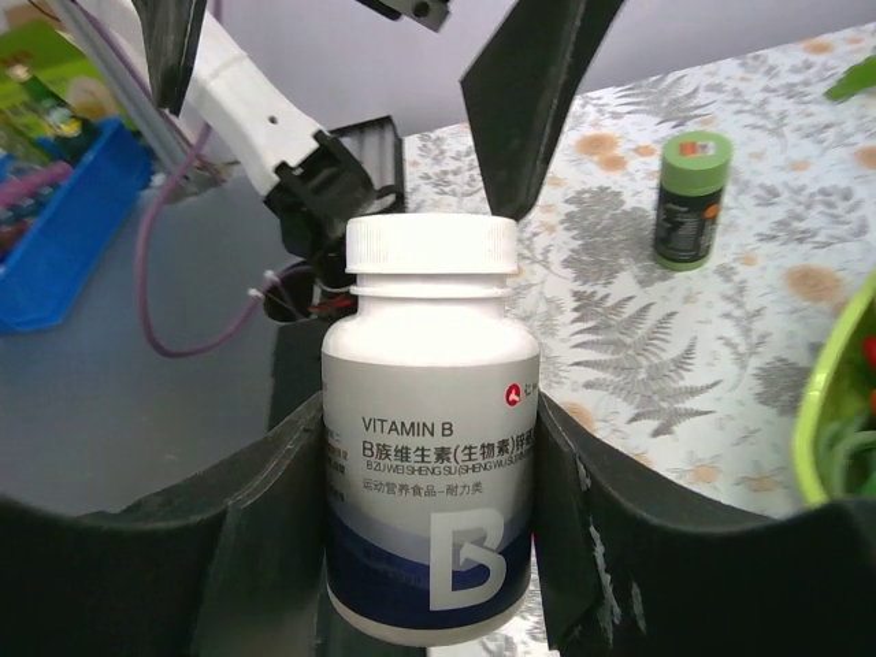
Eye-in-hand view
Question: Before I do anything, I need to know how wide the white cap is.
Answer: 1.2 cm

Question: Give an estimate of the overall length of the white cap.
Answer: 3.7 cm

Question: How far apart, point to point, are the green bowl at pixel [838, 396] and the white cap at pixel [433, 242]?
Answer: 31.6 cm

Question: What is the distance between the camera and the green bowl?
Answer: 31.1 cm

